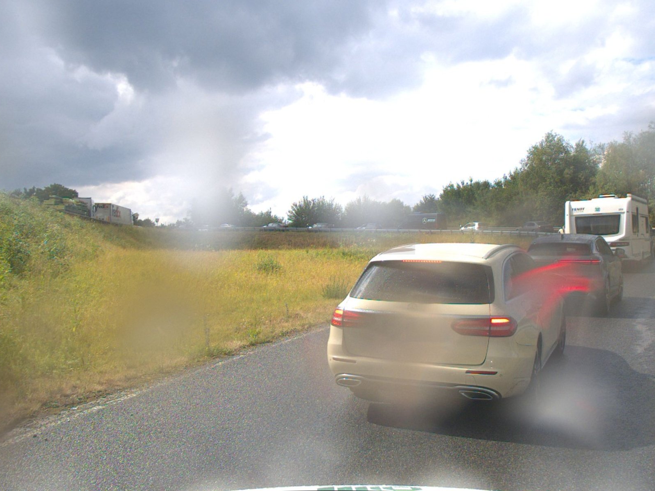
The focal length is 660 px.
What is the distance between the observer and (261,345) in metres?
9.61

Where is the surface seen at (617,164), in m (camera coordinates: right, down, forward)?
(32.48, -8.61, 73.58)

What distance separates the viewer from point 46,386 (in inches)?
276

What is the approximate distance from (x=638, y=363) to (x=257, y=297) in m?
10.5

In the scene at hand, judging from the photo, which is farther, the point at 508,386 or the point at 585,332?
the point at 585,332

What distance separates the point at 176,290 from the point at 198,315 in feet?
13.6

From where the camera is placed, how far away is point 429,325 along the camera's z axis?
5.43 meters

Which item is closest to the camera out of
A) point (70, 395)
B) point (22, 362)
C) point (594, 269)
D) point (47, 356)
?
point (70, 395)

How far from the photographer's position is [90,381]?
7399 mm

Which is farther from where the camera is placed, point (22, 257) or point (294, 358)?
point (22, 257)

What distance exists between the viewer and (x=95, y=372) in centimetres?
833

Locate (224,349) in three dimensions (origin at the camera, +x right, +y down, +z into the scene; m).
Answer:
(-1.42, 1.37, 9.14)

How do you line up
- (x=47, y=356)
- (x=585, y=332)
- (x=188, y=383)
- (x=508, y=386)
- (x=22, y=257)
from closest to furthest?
1. (x=508, y=386)
2. (x=188, y=383)
3. (x=47, y=356)
4. (x=585, y=332)
5. (x=22, y=257)

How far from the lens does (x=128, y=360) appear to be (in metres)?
9.25

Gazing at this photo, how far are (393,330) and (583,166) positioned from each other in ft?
263

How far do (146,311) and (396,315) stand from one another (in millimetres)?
9552

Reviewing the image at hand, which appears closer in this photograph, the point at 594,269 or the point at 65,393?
the point at 65,393

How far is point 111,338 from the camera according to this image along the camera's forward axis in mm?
11327

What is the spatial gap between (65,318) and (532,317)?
931cm

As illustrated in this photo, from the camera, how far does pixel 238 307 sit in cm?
1510

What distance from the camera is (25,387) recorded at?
23.3ft

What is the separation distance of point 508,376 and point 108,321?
864 cm

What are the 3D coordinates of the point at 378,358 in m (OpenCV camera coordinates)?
(0.43, 0.91, 5.58)
